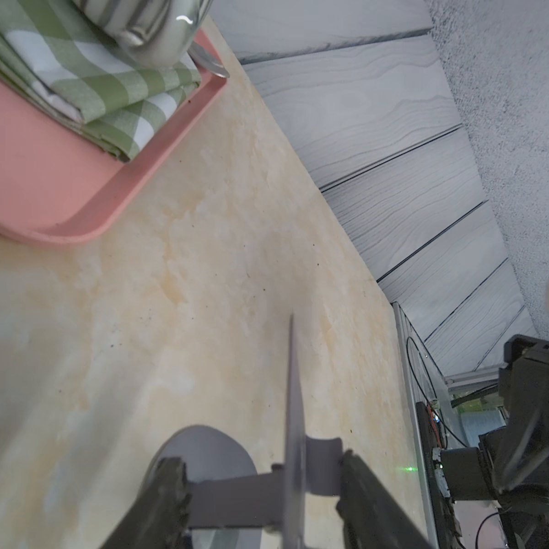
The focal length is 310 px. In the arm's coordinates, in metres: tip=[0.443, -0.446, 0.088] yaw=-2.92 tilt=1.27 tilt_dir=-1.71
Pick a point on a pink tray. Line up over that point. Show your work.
Pink tray: at (24, 174)
Spot straight below the gripper: (208, 473)
Error right in the picture: about -0.086 m
Error up in the picture: about 0.098 m
Picture right, in the arm's axes = (cos(yaw), sin(yaw)) = (cos(-2.92), sin(-2.92)) = (-0.976, -0.220)
Picture up, in the arm's axes = (-sin(yaw), cos(yaw)) = (0.220, -0.976)
Move = error right * picture right + error up * picture up = -0.086 * (-0.976, -0.220) + 0.098 * (0.220, -0.976) = (0.105, -0.077) m
Target = tip + move = (0.443, -0.446) + (0.105, -0.077) = (0.548, -0.523) m
Length of the move = sqrt(0.105^2 + (-0.077)^2) = 0.130 m
Lined up to begin with (within 0.02 m)? 0.130 >= 0.02, so no
